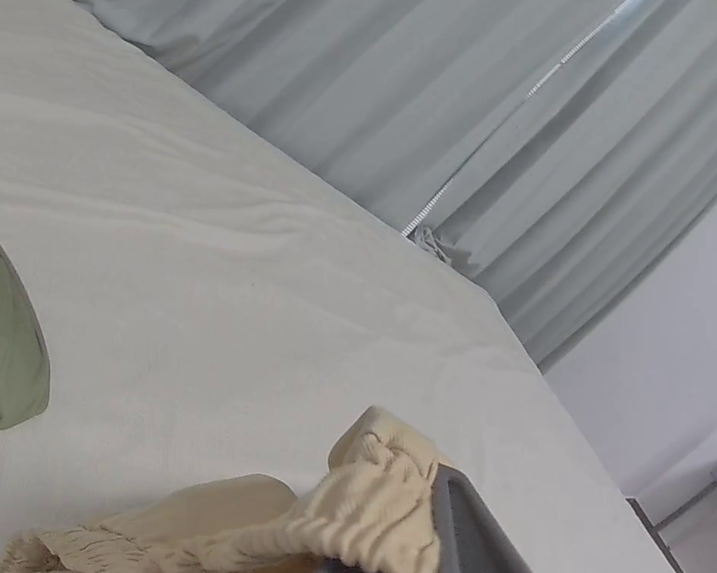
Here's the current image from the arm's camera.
Could you check if the spot at pixel [78, 474] is closer to the camera than 500 millimeters? Answer in JSON.
Answer: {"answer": true}
Guess how far the spot at pixel [182, 313] is from the lens. Report lengths in millimeters. Answer in JSON.
Answer: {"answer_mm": 405}
Give me the range from the camera to the spot at pixel [671, 63]. Report lengths in millimeters. Answer in JSON.
Answer: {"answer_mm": 1081}
Between the spot at pixel [505, 151] and the spot at pixel [234, 14], how far is it? Report lengths in millimeters. Answer in JSON.
Answer: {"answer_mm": 964}
From this vantage point, how far off is the spot at pixel [114, 38]? Report lengths in millimeters. Answer in JSON.
Answer: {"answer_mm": 791}
